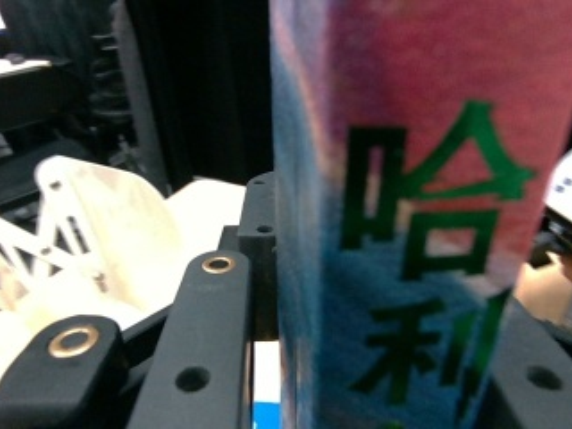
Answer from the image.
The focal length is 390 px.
Depth to point <408, 81>, please.
Relative to the camera, point <408, 81> sits at a depth of 3.2 centimetres.
Figure out whether point <151, 301> or point <126, 124> is nearer the camera.
When point <126, 124> and point <151, 301> are compared by distance to the camera, the closer is point <151, 301>.
Point <52, 36> or the rack at <45, 233>: which one is farther away from the camera?
Between the rack at <45, 233> and point <52, 36>, the one that lies farther from the camera is point <52, 36>.
Order point <199, 63> and point <193, 211> by distance to the camera: which is closest?
Of point <199, 63> and point <193, 211>, the one in front from the camera's view is point <193, 211>.
